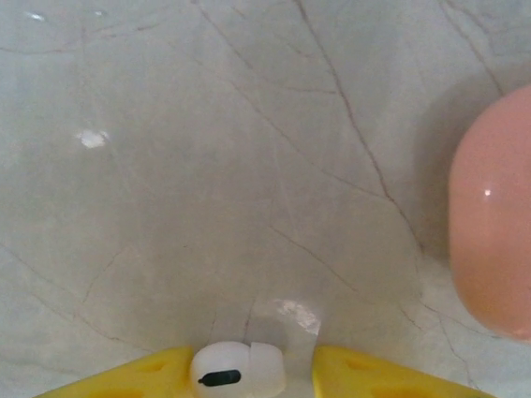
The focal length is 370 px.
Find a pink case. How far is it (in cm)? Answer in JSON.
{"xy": [507, 215], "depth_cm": 5.2}
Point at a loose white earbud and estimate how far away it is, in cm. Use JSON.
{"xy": [236, 375], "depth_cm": 8.1}
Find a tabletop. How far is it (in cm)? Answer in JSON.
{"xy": [189, 187], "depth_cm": 7.5}
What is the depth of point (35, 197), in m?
0.08
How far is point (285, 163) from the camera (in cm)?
7.1
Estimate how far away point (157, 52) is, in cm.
6.5
